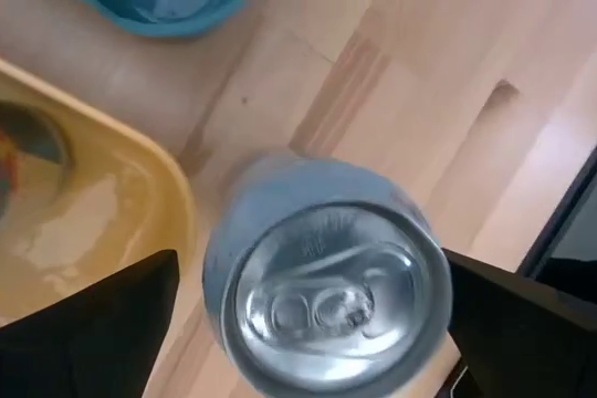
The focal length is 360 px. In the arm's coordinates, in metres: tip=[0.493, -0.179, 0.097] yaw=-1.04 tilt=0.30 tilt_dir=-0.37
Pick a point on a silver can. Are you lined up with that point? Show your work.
Silver can: pixel (327, 281)
Going straight down, the gripper lands at: (307, 264)
Offset right in the picture ≈ -0.004 m
Offset up in the picture ≈ 0.005 m (as if seen from straight overhead; perspective puts the point's pixel below the landing spot)
Picture right, in the arm's axes = (cos(yaw), sin(yaw)) = (cos(-1.04), sin(-1.04)) = (0.506, -0.862)
Picture up, in the arm's axes = (-sin(yaw), cos(yaw)) = (0.862, 0.506)
Move = offset right × picture right + offset up × picture up = -0.004 × (0.506, -0.862) + 0.005 × (0.862, 0.506) = (0.002, 0.006) m
Goal = tip + move = (0.493, -0.179) + (0.002, 0.006) = (0.495, -0.173) m
Length of the move = √(0.002² + 0.006²) = 0.006 m
Lined up (within 0.02 m)? 0.006 < 0.02, so yes
